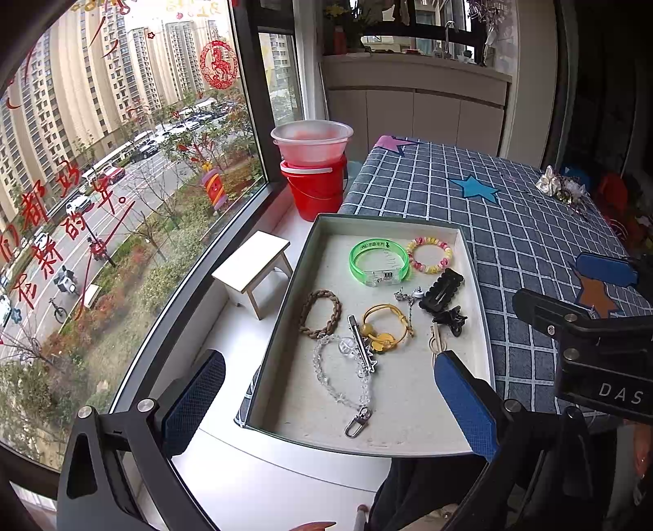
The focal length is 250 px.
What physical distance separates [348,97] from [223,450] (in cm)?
183.1

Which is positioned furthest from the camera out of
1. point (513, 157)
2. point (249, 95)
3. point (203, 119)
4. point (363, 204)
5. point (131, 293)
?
point (513, 157)

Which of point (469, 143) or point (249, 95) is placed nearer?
point (249, 95)

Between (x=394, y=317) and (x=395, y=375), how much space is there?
6.6 cm

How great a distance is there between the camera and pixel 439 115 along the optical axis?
116.9 centimetres

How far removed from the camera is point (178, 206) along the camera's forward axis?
767 millimetres

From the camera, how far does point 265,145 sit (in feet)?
3.78

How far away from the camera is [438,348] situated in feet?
0.76

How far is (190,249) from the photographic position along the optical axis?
876 mm

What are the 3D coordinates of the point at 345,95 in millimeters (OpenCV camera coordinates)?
(93, -1117, 1232)

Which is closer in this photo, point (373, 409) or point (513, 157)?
point (373, 409)

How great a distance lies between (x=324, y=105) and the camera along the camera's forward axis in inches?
49.73

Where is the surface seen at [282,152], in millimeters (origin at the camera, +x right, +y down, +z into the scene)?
(-223, -600, 1075)

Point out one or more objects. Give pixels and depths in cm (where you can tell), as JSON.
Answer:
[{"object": "green bangle", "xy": [378, 262]}, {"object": "red bucket", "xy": [316, 188], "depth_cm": 114.9}, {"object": "pink-yellow bead bracelet", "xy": [429, 255]}, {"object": "brown braided bracelet", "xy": [320, 313]}, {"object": "small wooden stool", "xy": [253, 270], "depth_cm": 85.8}, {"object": "clear bead chain", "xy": [341, 380]}]

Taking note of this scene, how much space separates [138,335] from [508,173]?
1244mm

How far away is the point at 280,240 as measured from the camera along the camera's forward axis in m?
0.95

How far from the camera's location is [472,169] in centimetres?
51.7

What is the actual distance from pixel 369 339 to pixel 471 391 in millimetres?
177
